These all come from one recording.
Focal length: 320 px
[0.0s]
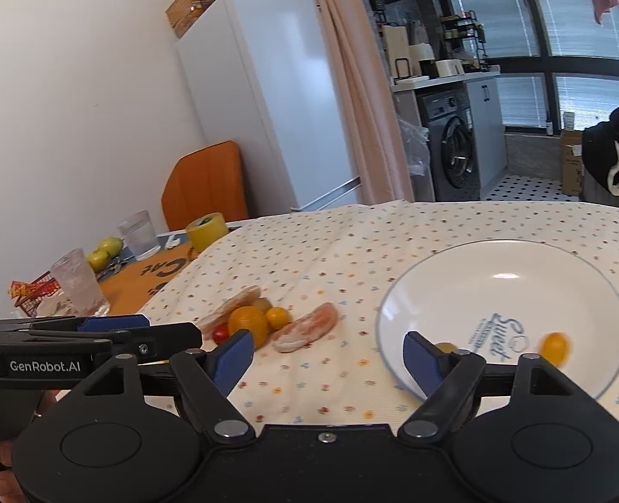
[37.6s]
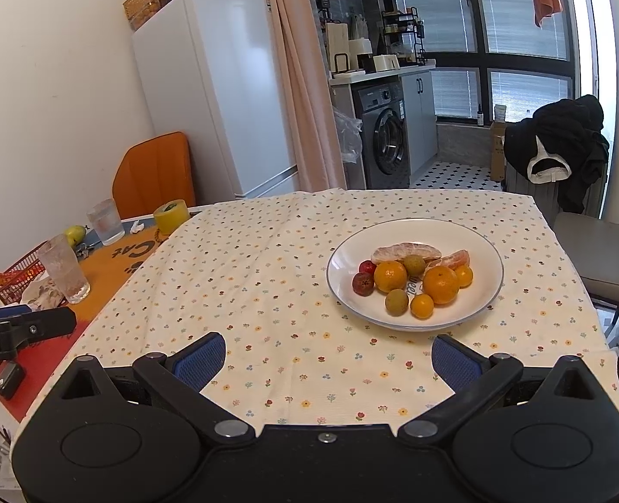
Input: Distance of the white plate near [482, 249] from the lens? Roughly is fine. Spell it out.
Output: thirty-six centimetres
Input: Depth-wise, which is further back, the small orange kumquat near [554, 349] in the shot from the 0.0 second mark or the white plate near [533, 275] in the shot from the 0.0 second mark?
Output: the white plate
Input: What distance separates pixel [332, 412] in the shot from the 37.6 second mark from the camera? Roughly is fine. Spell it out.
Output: twenty-six centimetres
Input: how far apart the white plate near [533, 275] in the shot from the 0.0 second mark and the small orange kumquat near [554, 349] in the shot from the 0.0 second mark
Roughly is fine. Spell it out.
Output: eleven centimetres
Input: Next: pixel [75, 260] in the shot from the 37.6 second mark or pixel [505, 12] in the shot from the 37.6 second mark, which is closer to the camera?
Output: pixel [75, 260] in the shot from the 37.6 second mark
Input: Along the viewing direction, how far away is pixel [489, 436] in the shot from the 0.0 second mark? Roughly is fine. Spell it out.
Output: five centimetres
